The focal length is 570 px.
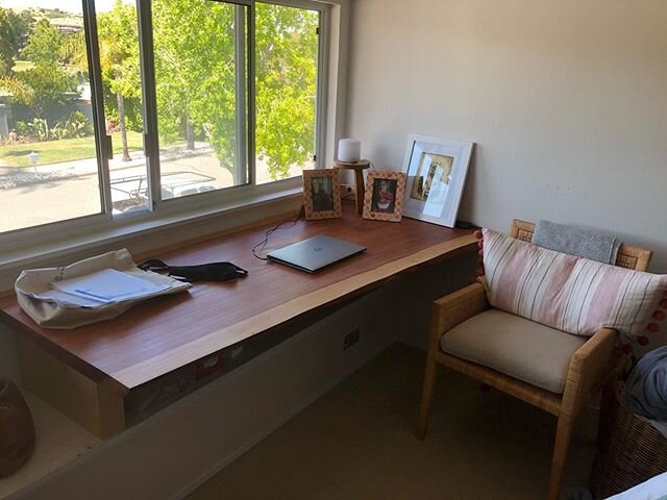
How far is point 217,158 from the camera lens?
93.7 inches

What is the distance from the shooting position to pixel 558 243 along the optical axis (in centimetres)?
219

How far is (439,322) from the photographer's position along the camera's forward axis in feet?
6.72

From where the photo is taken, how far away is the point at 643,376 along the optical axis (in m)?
1.78

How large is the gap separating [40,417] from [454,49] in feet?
6.82

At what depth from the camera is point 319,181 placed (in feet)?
8.44

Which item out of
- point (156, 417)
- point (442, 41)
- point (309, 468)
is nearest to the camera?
point (156, 417)

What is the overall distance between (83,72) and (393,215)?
4.59 ft

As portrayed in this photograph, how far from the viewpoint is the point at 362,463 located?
6.93 ft

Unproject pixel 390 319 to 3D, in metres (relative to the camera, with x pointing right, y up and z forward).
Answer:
(0.29, -0.35, 2.89)

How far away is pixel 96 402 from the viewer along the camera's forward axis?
58.2 inches

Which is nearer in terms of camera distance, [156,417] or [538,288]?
[156,417]

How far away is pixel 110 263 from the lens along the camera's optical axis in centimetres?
182

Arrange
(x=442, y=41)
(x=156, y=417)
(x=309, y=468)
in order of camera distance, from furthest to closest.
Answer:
(x=442, y=41), (x=309, y=468), (x=156, y=417)

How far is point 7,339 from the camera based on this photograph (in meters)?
1.72

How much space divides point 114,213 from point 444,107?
1.46 m

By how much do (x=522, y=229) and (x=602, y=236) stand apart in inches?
12.1

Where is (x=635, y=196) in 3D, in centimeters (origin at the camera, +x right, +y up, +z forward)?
(114, 20, 216)

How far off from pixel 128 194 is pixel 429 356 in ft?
4.10

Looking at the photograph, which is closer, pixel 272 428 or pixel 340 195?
pixel 272 428

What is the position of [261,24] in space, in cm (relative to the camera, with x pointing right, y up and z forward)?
(-30, 95, 241)

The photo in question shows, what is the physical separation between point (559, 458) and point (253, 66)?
1876 mm

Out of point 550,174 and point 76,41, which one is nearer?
point 76,41
